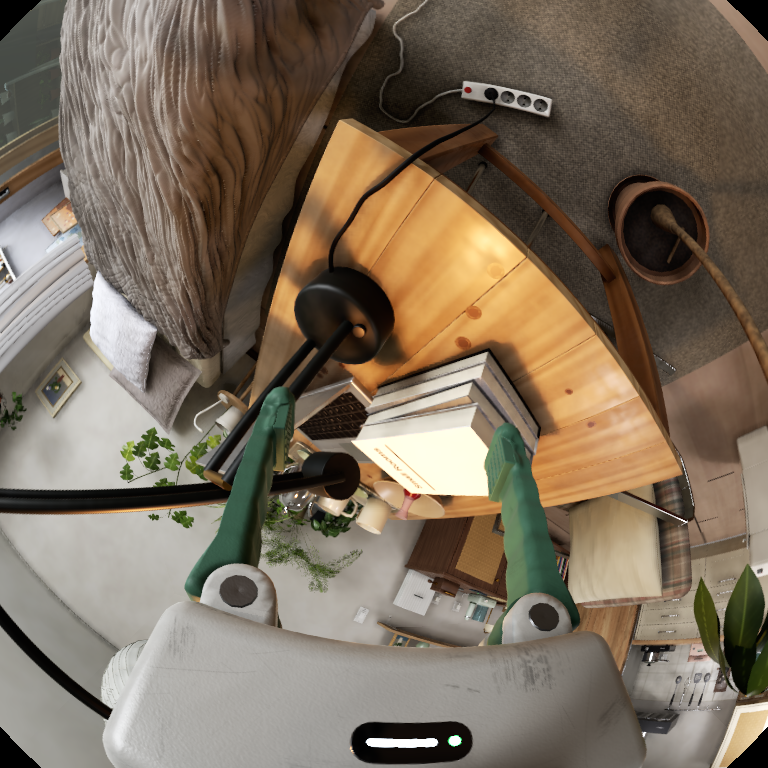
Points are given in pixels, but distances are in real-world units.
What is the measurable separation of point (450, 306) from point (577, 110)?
0.795 m

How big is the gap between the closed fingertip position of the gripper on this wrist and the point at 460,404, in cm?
13.4

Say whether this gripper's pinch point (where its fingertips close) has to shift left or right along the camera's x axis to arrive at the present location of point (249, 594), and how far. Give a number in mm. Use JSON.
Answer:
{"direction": "left", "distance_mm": 36}

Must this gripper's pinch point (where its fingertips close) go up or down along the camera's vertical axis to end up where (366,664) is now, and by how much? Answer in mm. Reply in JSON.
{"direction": "down", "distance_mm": 21}

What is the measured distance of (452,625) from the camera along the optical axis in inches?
76.22

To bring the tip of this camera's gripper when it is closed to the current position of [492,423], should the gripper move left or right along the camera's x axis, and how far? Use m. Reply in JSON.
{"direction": "right", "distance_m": 0.100}

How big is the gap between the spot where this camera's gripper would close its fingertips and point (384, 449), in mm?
200

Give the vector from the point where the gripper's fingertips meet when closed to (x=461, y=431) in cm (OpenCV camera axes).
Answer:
(6.4, 1.6, 9.8)

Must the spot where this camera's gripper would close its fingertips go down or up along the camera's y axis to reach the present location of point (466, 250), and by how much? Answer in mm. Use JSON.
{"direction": "up", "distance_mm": 142}

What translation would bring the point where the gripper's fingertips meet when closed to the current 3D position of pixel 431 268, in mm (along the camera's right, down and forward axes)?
(39, -135, 99)

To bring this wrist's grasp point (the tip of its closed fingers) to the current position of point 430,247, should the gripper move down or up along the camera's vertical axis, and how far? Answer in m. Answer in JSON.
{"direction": "up", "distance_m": 0.149}

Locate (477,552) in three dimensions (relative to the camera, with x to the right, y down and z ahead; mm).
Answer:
(618, 1113, 1779)

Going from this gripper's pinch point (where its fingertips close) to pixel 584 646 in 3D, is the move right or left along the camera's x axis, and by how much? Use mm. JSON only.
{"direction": "right", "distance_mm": 37}

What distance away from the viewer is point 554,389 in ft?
1.010

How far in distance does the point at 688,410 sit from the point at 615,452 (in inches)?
46.52

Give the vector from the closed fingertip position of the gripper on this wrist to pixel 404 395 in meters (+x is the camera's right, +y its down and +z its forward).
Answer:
(0.019, -0.013, 0.201)

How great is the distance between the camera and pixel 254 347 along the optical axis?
210.6 cm

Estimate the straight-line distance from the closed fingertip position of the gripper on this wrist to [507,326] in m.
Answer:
0.177

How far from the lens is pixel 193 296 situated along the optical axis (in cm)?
90.2

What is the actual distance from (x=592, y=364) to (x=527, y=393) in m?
0.088
